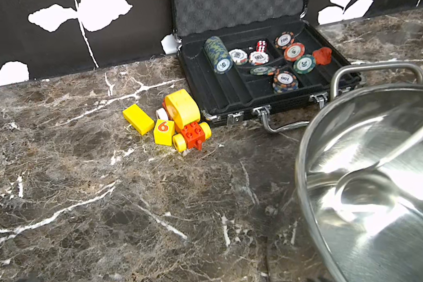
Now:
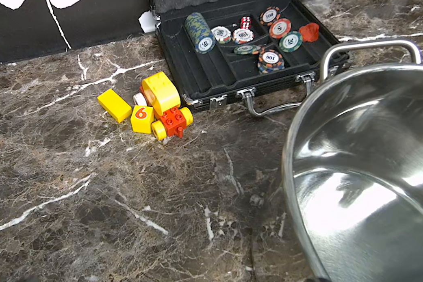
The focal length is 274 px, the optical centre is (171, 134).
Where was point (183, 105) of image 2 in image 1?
[202, 119]
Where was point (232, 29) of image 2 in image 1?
[248, 52]
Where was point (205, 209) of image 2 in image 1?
[222, 217]
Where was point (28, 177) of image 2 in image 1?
[58, 181]
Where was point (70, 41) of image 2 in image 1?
[97, 60]
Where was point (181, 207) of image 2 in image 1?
[199, 214]
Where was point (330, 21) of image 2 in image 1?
[342, 45]
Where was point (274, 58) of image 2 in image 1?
[289, 79]
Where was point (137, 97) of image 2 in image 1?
[159, 112]
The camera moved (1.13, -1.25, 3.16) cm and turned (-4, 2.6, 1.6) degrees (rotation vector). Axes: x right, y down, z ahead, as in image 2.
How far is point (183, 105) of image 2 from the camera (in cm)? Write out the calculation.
Same point in image 1: (202, 119)
Lens distortion: small
Without the rotation = (202, 119) rotated by (4, -2.6, -1.6) degrees = (189, 99)
Shift in x = 189 - 183 = 6 px, too small to triangulate
Depth ≈ 44.0 cm
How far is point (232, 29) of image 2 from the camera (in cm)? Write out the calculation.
Same point in image 1: (248, 52)
Lens distortion: small, but non-square pixels can throw off triangulation
Depth ≈ 55.2 cm
